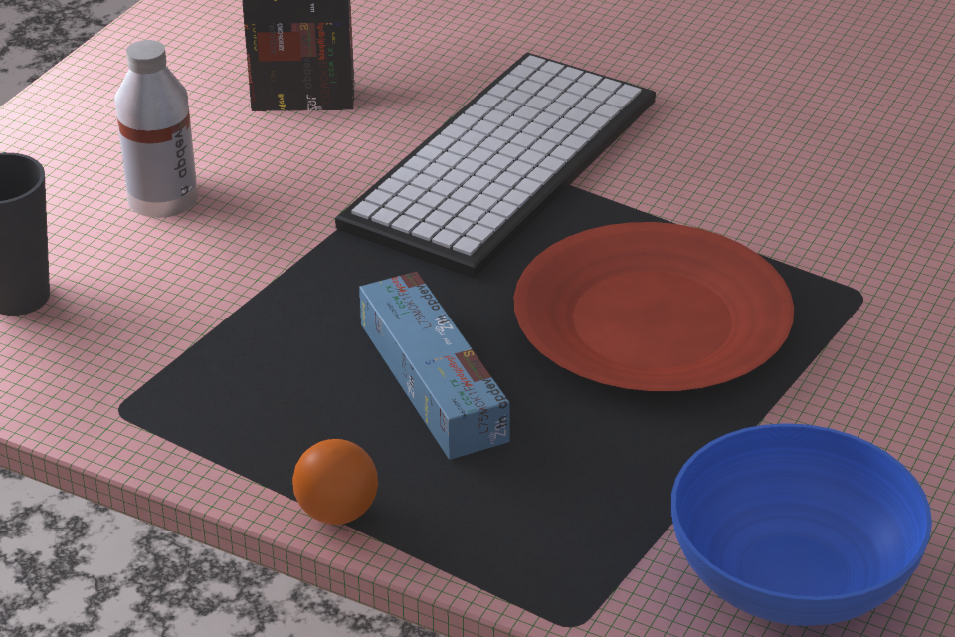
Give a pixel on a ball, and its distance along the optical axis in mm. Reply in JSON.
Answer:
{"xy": [335, 481], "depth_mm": 1384}

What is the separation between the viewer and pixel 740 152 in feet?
5.83

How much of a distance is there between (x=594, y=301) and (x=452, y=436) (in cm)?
20.7

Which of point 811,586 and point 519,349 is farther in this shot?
point 519,349

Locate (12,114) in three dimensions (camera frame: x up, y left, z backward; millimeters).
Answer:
(176, 403, -1831)

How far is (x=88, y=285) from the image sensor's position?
5.366ft

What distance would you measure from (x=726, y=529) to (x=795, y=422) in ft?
0.45

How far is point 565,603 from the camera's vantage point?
1.36 m

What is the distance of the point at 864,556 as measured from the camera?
1.38 metres

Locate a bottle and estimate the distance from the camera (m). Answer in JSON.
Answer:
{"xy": [155, 134], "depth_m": 1.659}

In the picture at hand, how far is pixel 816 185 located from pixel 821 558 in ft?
1.46

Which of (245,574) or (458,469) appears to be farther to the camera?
(245,574)

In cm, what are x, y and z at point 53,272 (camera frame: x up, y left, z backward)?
(3.6, 33.1, -164.9)

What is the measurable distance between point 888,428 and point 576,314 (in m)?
0.25

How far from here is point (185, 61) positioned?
74.87 inches

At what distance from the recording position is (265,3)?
69.63 inches

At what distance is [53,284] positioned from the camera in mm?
1637

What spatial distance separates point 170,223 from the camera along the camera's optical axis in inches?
66.96
